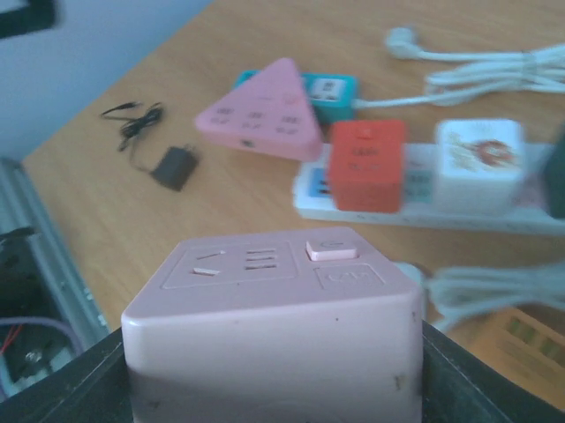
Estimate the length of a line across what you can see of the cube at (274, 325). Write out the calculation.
Actual span ≈ 5.9 cm
Edge pixels: (121, 325), (422, 325)
Apparent span = 422 − 121 = 301 px
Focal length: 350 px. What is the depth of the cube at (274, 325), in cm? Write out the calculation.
Depth = focal length × actual span ÷ apparent span = 350 × 5.9 ÷ 301 = 6.9 cm
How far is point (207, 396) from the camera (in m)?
0.068
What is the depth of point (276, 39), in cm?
51.8
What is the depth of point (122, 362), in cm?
6.8
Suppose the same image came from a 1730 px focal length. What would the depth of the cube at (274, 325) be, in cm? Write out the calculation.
Depth = focal length × actual span ÷ apparent span = 1730 × 5.9 ÷ 301 = 33.9 cm
